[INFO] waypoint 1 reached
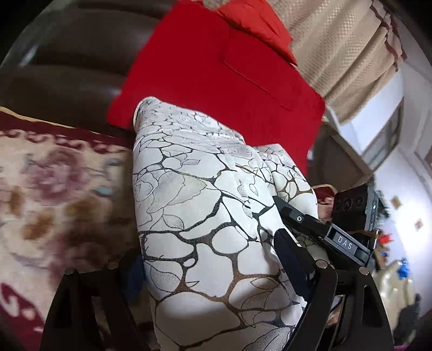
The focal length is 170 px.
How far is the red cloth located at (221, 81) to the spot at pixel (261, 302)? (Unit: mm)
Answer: Going straight from the red cloth located at (221, 81) to the spot at pixel (261, 302) covers 656 mm.
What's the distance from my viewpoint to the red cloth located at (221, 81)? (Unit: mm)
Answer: The distance from the camera to the red cloth located at (221, 81) is 543 mm.
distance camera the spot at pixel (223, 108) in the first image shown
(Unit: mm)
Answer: The depth of the spot at pixel (223, 108) in the first image shown is 575 mm.
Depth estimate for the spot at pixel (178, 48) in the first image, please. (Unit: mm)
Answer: The spot at pixel (178, 48) in the first image lies at roughly 437 mm from the camera.
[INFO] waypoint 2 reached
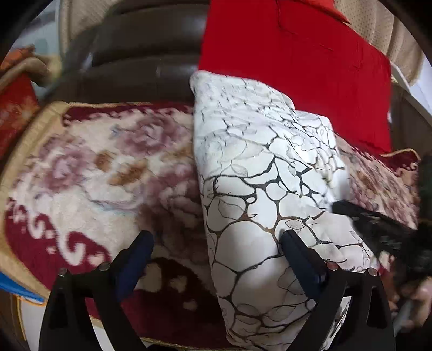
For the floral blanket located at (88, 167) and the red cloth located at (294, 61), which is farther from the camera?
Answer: Of the floral blanket located at (88, 167) and the red cloth located at (294, 61), the more distant from the viewpoint is the red cloth.
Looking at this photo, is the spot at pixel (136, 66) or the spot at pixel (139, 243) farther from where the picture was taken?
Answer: Of the spot at pixel (136, 66) and the spot at pixel (139, 243), the one farther from the camera is the spot at pixel (136, 66).
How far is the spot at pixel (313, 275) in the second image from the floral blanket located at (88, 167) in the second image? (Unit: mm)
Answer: The real-world distance between the spot at pixel (313, 275) in the second image and the floral blanket located at (88, 167) in the second image is approximately 336 mm.
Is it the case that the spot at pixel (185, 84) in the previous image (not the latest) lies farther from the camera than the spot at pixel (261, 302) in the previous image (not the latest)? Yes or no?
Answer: yes
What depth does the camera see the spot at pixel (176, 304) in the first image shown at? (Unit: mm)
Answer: Seen from the camera, the spot at pixel (176, 304) in the first image shown lies at a depth of 79 mm.
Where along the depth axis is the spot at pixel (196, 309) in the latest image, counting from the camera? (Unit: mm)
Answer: The distance from the camera to the spot at pixel (196, 309) in the latest image is 145 mm.
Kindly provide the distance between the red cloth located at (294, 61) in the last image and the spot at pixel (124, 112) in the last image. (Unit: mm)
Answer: Taking depth into account, the red cloth located at (294, 61) in the last image and the spot at pixel (124, 112) in the last image are 599 mm apart.
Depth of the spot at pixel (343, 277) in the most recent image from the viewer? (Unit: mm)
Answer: The range from the camera to the spot at pixel (343, 277) in the most recent image is 56 mm.
